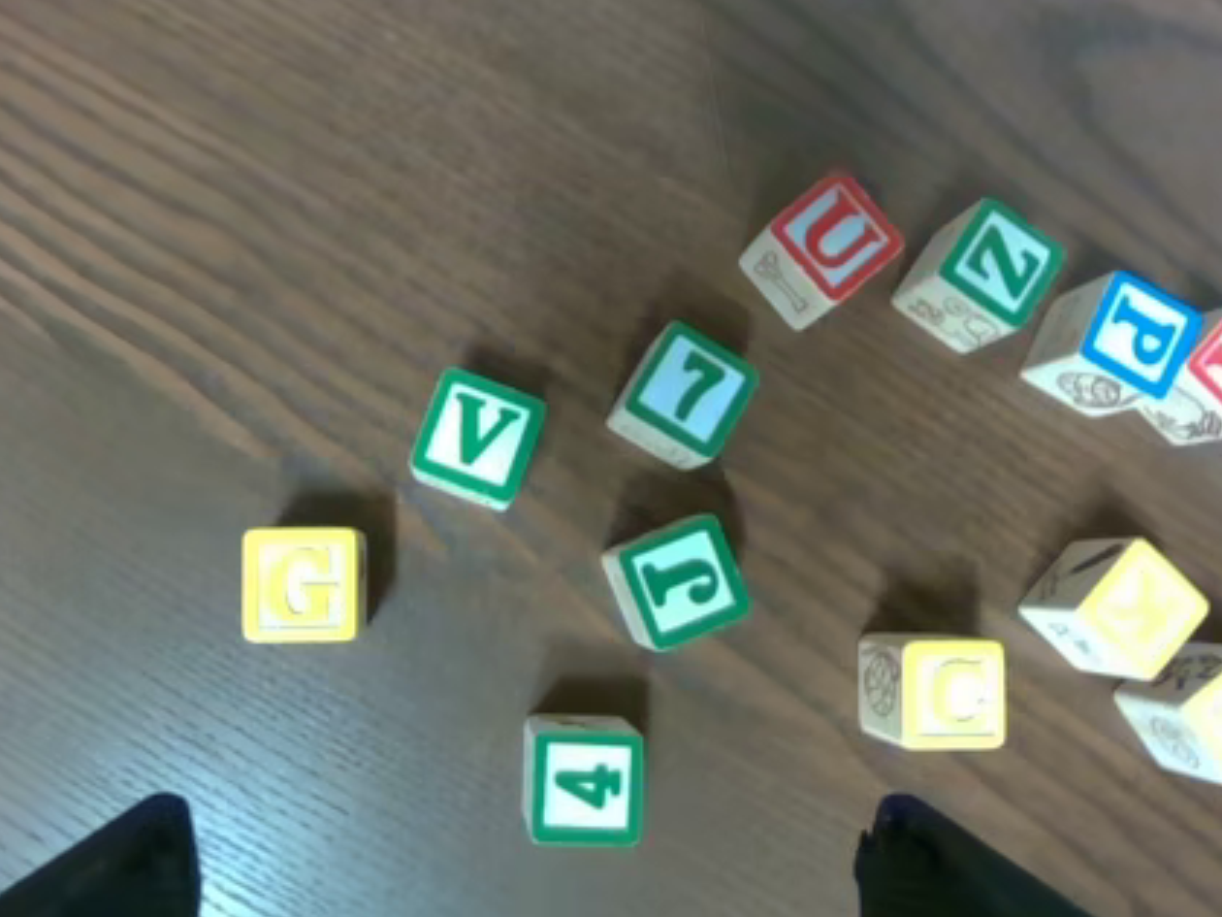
Q: The green-faced letter cube @ column 673, row 572: how wide (centimetres)? Reply in plain English.
A: Approximately 3.4 centimetres.
Q: Judging by the image, how wide do you think the yellow-faced cube @ column 304, row 560 is (centimetres)? Reply in plain English.
A: 3.2 centimetres
